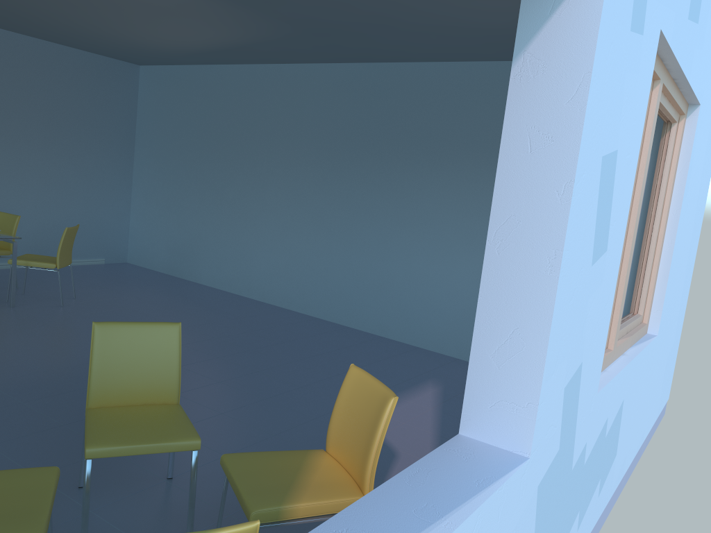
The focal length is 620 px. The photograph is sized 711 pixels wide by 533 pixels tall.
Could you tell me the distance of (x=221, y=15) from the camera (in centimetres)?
469

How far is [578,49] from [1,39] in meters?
6.64

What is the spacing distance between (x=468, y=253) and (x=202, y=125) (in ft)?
11.9

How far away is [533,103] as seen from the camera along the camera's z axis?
1.53 meters

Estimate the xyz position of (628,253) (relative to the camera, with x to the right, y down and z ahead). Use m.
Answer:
(1.15, -0.05, 2.60)

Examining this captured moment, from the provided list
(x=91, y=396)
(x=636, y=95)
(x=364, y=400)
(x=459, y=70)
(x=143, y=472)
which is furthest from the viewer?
(x=459, y=70)

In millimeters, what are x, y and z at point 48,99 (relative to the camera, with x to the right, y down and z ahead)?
(-3402, -1849, 6817)

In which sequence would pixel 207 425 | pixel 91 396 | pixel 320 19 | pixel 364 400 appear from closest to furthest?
pixel 364 400 < pixel 91 396 < pixel 207 425 < pixel 320 19

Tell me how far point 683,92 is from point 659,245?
812 mm

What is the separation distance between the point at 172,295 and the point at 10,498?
187 inches

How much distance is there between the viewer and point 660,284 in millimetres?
3416

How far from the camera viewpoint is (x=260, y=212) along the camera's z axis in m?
6.53

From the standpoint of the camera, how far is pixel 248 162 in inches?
260

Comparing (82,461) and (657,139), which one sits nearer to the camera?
(82,461)

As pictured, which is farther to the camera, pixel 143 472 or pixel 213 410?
pixel 213 410

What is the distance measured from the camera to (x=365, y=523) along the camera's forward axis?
1187mm

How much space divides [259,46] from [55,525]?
456 centimetres

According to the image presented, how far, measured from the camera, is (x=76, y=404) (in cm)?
334

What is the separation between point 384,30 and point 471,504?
13.0ft

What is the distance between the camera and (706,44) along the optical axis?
305cm

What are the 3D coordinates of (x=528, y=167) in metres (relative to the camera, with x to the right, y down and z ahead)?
(0.43, -0.25, 1.55)

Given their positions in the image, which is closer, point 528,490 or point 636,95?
point 528,490

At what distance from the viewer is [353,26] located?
15.0 feet
